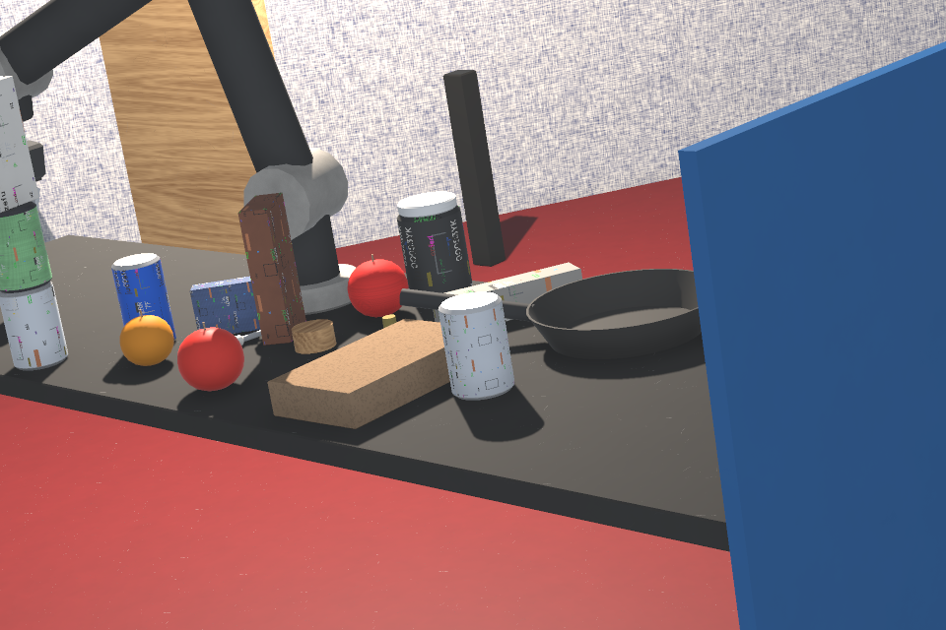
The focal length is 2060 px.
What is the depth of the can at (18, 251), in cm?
278.9
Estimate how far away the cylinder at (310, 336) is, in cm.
261.3
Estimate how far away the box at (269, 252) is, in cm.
270.5
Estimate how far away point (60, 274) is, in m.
3.279
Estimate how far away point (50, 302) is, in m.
2.763
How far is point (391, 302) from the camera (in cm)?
272.7
